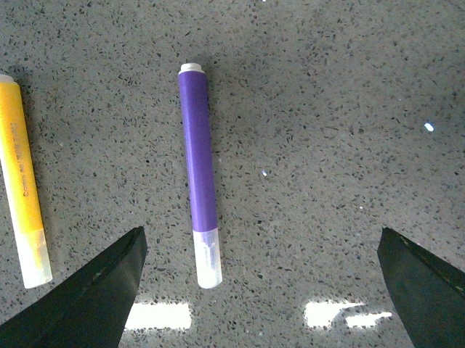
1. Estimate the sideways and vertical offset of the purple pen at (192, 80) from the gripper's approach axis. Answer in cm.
left by 3.1 and up by 3.6
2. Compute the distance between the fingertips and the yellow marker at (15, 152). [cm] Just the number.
16.1
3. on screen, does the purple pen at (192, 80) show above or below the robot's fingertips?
above
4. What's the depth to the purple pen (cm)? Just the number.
16.3
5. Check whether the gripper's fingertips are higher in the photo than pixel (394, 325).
yes
